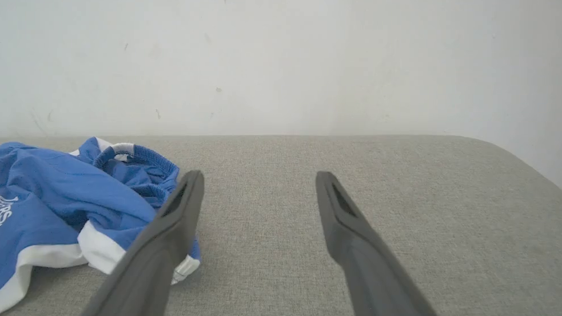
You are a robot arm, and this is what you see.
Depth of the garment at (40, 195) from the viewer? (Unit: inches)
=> Estimated at 9.1 in.
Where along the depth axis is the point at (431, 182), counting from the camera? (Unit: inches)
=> Roughly 13.3 in from the viewpoint.
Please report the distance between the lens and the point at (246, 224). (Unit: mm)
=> It's roughly 260 mm from the lens.
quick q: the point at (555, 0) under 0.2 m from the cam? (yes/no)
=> no
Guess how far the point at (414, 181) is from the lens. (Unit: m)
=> 0.338 m from the camera.
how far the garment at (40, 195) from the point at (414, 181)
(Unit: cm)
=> approx 38.1 cm
